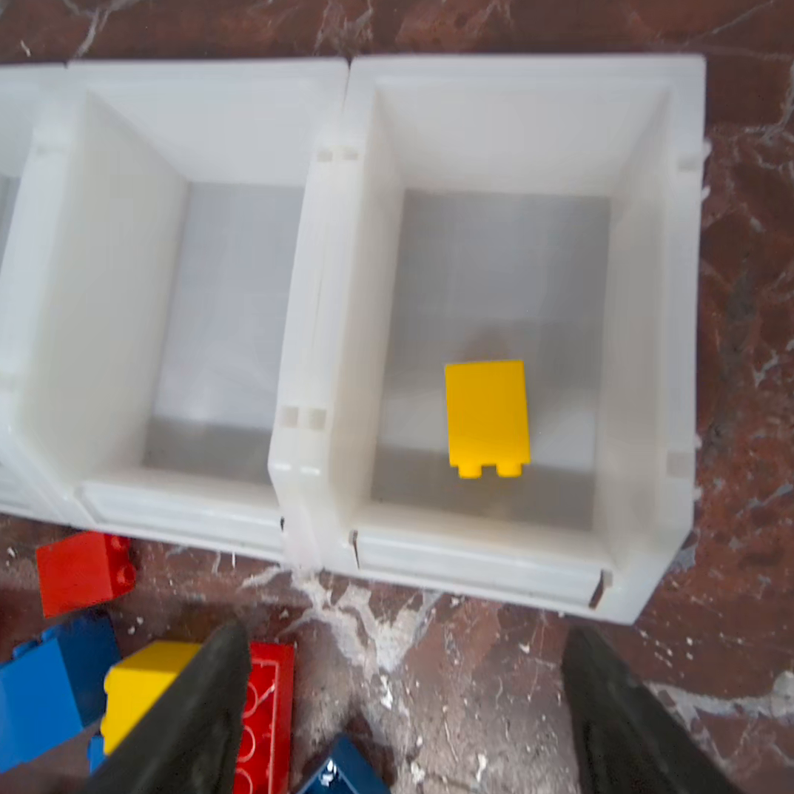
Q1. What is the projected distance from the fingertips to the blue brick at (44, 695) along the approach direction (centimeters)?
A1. 7.8 cm more.

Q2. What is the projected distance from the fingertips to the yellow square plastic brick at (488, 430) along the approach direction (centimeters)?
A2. 10.4 cm more.

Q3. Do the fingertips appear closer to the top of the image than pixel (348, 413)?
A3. No.

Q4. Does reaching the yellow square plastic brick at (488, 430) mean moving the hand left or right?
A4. Right, no doubt.

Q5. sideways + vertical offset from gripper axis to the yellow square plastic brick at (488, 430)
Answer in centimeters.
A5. Move 3.7 cm to the right and 2.6 cm down.

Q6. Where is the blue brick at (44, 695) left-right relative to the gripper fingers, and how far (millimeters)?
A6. That's 159 mm to the left.

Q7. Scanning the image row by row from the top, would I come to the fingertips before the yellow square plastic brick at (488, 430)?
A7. No.

